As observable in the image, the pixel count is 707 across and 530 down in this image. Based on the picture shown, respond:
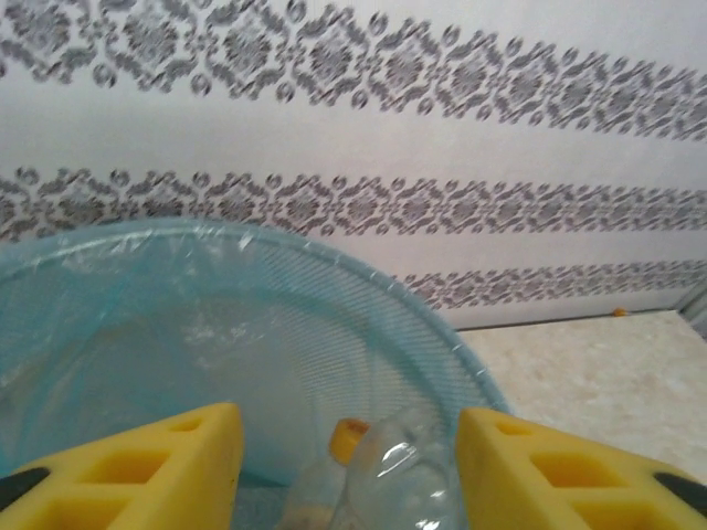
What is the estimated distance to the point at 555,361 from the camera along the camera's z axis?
614 mm

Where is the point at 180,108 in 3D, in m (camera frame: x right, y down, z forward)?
(-0.118, -0.114, 0.309)

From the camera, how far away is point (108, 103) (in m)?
0.292

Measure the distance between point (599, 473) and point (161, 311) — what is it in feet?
0.760

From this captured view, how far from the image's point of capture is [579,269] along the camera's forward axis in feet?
2.046

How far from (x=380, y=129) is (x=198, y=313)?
0.217 metres

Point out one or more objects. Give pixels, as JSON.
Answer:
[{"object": "clear bottle", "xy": [403, 476]}]

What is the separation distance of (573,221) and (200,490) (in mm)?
566

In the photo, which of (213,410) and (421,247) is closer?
(213,410)

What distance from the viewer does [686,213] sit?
0.595 metres

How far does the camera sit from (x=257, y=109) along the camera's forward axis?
325 millimetres

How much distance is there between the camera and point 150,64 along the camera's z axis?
283 millimetres

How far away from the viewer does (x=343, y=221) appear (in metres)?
0.430

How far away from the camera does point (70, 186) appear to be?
1.065 ft

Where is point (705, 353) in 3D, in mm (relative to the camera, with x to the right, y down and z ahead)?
(584, 139, 699)

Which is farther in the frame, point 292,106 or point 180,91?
point 292,106

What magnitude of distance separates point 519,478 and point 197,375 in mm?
237
